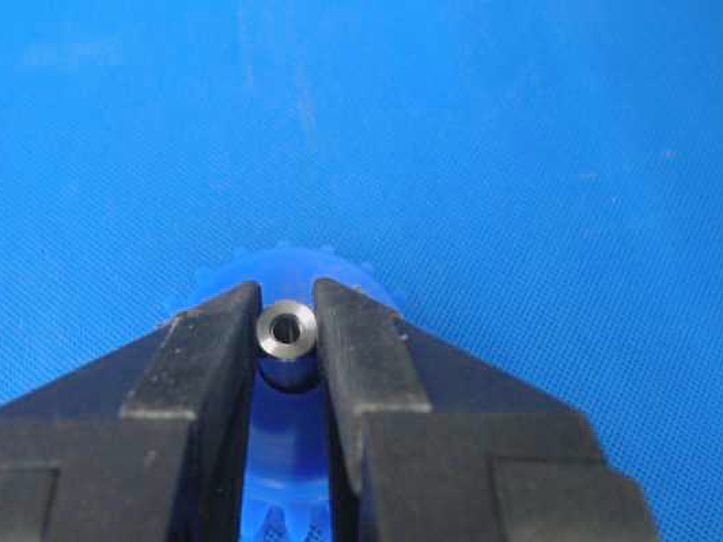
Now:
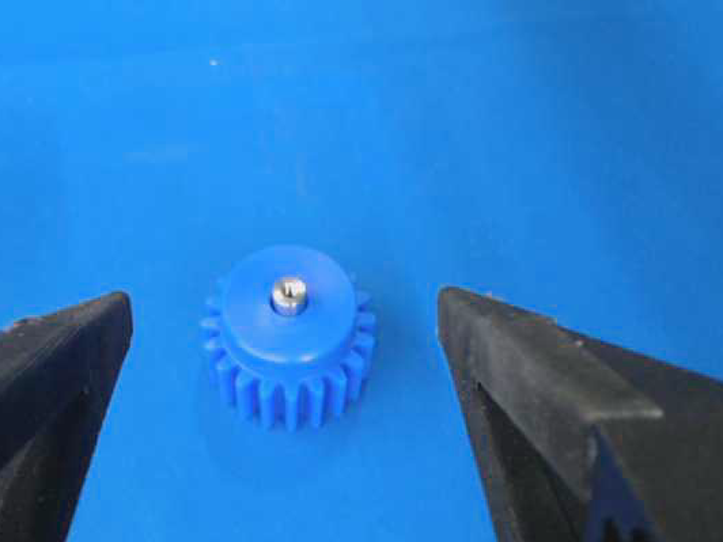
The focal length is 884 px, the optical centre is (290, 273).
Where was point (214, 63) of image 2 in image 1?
out of view
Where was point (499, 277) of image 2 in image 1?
[630, 272]
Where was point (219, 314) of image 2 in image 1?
hidden
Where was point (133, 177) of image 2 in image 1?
[29, 94]
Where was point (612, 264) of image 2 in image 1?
out of view
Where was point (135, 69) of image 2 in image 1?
out of view
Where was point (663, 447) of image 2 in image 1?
on the gripper
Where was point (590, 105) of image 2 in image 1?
out of view
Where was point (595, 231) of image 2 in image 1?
out of view
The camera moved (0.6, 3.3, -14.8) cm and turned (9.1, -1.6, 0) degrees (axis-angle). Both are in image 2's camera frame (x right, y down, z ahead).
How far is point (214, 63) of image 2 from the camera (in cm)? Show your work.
In image 1: out of view, so can't triangulate
Estimated depth ≈ 43.7 cm
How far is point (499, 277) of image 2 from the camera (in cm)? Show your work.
In image 1: (630, 272)
Lens distortion: small
Without the rotation = (630, 272) rotated by (-9.1, 1.6, 0) degrees = (663, 414)
Parallax in x = 663 − 499 = 164 px
Pixels from centre = 663 − 290 = 373 px
Depth = (focal length × move right − pixels from centre × move ahead) ÷ parallax = (884 × 0.6 − 373 × (-14.8)) ÷ 164 = (530.4 − (-5520.4)) ÷ 164 = 6050.8 ÷ 164 = 36.9 cm
